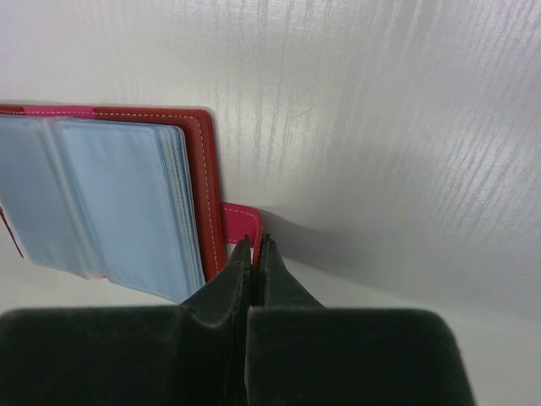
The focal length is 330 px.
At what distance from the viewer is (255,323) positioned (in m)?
0.033

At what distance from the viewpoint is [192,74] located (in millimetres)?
127

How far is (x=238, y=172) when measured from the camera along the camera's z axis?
0.459 feet

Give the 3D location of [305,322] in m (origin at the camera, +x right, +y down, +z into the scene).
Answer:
(0.003, 0.012, 0.033)

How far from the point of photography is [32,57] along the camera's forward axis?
149mm

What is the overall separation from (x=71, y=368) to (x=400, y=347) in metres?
0.031

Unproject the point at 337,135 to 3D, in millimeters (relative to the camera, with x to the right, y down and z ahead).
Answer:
(23, -25, 119)

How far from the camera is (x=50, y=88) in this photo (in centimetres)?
15.4

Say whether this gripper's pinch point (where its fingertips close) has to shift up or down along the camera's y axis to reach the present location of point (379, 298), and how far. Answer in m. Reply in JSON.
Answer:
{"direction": "down", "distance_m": 0.021}

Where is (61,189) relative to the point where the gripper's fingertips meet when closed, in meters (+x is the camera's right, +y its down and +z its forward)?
(-0.103, -0.028, 0.020)

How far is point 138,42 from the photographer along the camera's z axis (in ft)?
0.422

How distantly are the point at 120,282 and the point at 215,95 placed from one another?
0.125 metres

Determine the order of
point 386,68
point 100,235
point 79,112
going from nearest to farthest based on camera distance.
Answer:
point 386,68 → point 79,112 → point 100,235

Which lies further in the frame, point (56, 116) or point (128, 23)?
point (56, 116)

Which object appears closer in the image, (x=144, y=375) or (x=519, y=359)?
(x=144, y=375)

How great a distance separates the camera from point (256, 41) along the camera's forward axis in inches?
4.49

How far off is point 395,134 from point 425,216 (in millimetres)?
33

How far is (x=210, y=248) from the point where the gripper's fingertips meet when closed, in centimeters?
2.5

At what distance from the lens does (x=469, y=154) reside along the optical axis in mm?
108

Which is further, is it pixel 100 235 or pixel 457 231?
pixel 100 235

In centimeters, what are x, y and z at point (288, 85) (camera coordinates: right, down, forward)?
(0.6, -4.2, 11.7)

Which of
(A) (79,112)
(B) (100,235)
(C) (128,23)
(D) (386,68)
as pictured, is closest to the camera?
(D) (386,68)

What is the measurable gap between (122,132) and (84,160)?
0.032 meters

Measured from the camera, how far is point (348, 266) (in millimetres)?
143

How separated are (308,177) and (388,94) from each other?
41 millimetres

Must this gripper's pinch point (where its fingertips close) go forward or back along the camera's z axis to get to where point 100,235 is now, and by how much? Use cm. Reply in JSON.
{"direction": "forward", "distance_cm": 2.6}

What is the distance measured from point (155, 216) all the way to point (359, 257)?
0.305 feet
